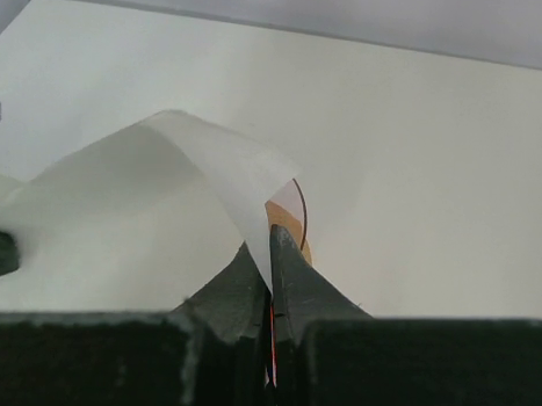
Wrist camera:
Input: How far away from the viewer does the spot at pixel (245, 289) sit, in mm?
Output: The camera is 92 millimetres from the spot at pixel (245, 289).
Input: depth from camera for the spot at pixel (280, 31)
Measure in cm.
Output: It's roughly 63.8 centimetres from the lens.
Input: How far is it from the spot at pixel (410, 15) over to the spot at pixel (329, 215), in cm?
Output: Close to 29.4 centimetres.
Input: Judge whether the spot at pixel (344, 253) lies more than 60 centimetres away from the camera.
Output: No
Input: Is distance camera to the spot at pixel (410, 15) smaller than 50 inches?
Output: Yes
